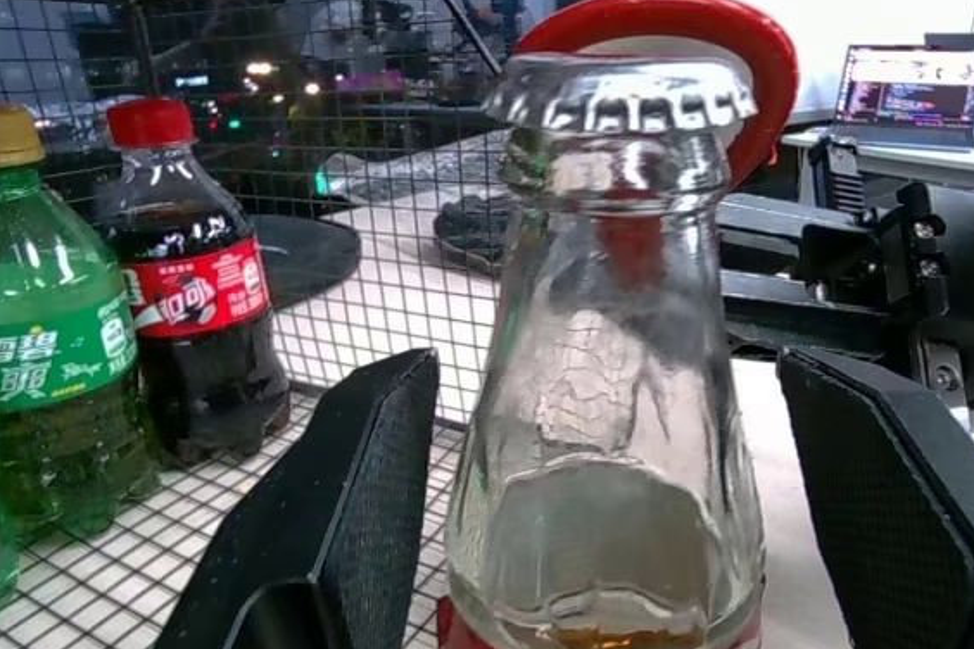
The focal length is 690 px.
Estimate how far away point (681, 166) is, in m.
0.076
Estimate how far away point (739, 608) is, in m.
0.085
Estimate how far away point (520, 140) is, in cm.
8.0
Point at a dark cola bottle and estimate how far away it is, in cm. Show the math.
Position in the image: (178, 233)
Edges: (143, 100), (239, 457)
Size in pixels = √((239 − 143)² + (457 − 100)²) = 370 px
Real size ≈ 15.6 cm
Depth = focal length × real size / size in pixels = 690 × 15.6 / 370 = 29.1 cm
